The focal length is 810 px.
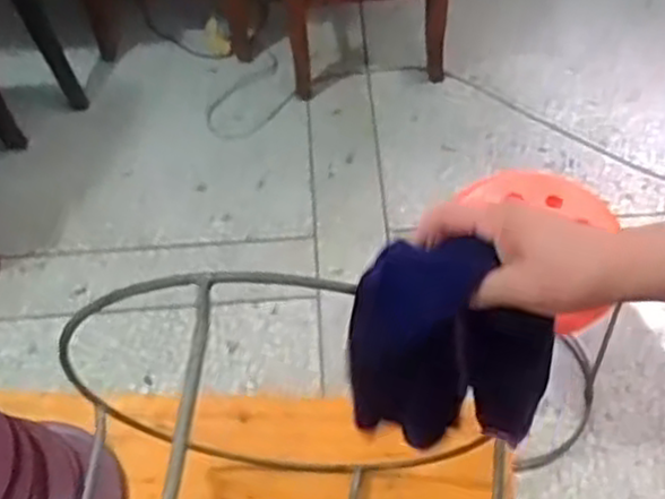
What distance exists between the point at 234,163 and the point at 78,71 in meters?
0.472

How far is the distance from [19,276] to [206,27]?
0.827 meters

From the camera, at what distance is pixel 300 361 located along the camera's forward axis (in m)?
1.577

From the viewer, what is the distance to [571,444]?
4.710ft

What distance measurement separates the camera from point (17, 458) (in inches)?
31.39

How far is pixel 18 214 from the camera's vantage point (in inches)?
74.33

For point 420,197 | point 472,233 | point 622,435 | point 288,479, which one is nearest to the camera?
point 472,233

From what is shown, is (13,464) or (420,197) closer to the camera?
(13,464)

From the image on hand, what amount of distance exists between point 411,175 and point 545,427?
66.3 cm

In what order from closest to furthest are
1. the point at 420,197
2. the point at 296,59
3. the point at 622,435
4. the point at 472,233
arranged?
the point at 472,233, the point at 622,435, the point at 420,197, the point at 296,59

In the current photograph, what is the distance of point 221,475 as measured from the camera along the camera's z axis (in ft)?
2.609

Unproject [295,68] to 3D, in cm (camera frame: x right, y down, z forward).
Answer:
(-7.7, -42.3, 201.5)

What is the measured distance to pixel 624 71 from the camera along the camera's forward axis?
201.1 cm

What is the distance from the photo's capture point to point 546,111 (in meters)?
1.972

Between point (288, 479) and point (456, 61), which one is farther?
point (456, 61)

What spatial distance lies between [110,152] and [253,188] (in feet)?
1.105

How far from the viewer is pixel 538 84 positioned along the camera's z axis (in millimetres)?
2025

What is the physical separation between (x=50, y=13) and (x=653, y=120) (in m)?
1.404

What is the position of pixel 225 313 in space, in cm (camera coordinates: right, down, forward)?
(-20.1, 12.9, 161.0)

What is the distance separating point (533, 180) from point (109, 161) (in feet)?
3.466

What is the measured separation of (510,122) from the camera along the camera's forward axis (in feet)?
6.422

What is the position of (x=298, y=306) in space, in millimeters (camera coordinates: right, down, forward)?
(-63, 114, 1607)

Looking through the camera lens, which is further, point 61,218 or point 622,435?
point 61,218
